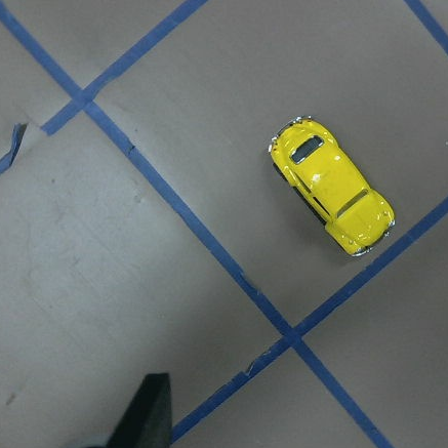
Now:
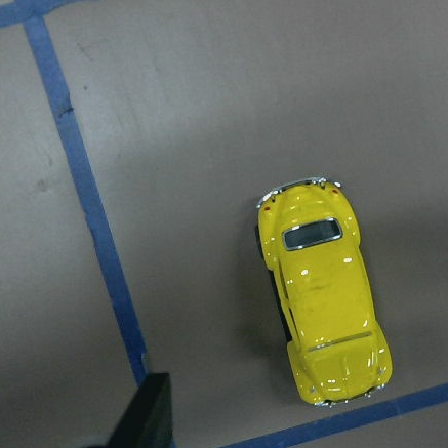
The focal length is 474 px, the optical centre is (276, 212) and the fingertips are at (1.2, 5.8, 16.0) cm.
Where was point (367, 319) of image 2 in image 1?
[363, 186]
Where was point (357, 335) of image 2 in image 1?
[359, 195]
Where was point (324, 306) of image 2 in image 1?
[332, 184]
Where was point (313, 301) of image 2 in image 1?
[325, 184]
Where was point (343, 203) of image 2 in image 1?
[317, 125]
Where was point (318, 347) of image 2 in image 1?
[341, 212]
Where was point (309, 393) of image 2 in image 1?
[351, 246]
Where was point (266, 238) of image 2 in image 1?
[282, 167]
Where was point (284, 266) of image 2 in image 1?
[298, 173]
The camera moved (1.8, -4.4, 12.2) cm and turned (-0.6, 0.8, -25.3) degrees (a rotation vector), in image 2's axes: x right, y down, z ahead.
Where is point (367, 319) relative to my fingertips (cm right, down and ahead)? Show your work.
In image 1: (363, 186)
Lens distortion: small
With the camera's turn undone = (363, 186) rotated by (0.6, -0.8, 25.3) degrees = (360, 219)
Disparity in y = 219 - 319 = -100 px
Pixels from centre = 219 - 212 = 7 px
Depth = (focal length * move down - pixels from centre * move ahead) / disparity = (474 * (-4.4) - 7 * 12.2) / (-100) = (-2085.6 - 85.4) / (-100) = -2171 / (-100) = 21.7 cm
Right of the camera = (x - centre x) * depth / focal length = (367 - 276) * 21.7 / 474 = 4.2 cm
Down from the camera = (y - centre y) * depth / focal length = (319 - 212) * 21.7 / 474 = 4.9 cm
Offset = (right, down, depth) - fingertips = (4.2, 4.9, 21.7) - (1.2, 5.8, 16.0) = (3.0, -0.9, 5.7) cm
Is that point where the fingertips would close? no
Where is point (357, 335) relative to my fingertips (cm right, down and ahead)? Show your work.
In image 1: (359, 195)
Lens distortion: small
With the camera's turn undone = (359, 195) rotated by (0.6, -0.8, 25.3) degrees = (353, 226)
Disparity in y = 226 - 335 = -109 px
Pixels from centre = 226 - 212 = 14 px
Depth = (focal length * move down - pixels from centre * move ahead) / disparity = (474 * (-4.4) - 14 * 12.2) / (-109) = (-2085.6 - 170.8) / (-109) = -2256.4 / (-109) = 20.7 cm
Right of the camera = (x - centre x) * depth / focal length = (357 - 276) * 20.7 / 474 = 3.5 cm
Down from the camera = (y - centre y) * depth / focal length = (335 - 212) * 20.7 / 474 = 5.4 cm
Offset = (right, down, depth) - fingertips = (3.5, 5.4, 20.7) - (1.2, 5.8, 16.0) = (2.3, -0.4, 4.7) cm
Is that point where the fingertips would close? no
